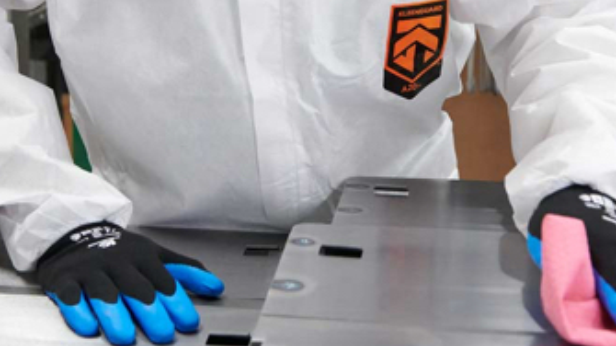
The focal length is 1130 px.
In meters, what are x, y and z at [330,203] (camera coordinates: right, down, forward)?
(0.03, 0.03, 1.28)

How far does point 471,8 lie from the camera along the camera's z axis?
126 centimetres

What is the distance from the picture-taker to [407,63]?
1.27m

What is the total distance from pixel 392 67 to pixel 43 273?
45 cm

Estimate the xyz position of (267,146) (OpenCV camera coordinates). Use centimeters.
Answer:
(-4, -3, 122)

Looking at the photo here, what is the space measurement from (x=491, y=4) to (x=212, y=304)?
464 millimetres

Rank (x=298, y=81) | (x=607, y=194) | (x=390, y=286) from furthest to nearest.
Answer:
(x=298, y=81) > (x=607, y=194) > (x=390, y=286)

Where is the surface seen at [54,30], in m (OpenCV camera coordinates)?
(-0.28, -0.16, 1.25)

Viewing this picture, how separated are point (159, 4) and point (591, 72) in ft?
1.52

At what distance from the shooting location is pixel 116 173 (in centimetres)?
137

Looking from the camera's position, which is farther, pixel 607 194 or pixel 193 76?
pixel 193 76

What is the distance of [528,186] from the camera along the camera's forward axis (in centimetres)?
97

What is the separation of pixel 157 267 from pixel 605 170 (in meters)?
0.41

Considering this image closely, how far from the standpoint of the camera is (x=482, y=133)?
3.03m

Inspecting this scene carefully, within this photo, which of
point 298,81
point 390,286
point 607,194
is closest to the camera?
point 390,286

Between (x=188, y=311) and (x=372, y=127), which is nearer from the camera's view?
(x=188, y=311)

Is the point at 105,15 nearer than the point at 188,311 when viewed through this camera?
No

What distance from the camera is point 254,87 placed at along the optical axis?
3.92 ft

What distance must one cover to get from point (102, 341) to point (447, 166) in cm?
62

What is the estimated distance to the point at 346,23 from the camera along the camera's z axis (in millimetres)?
1236

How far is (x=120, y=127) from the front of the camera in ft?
4.22

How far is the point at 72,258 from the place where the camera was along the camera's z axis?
1064 mm

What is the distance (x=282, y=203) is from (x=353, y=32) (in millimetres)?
206
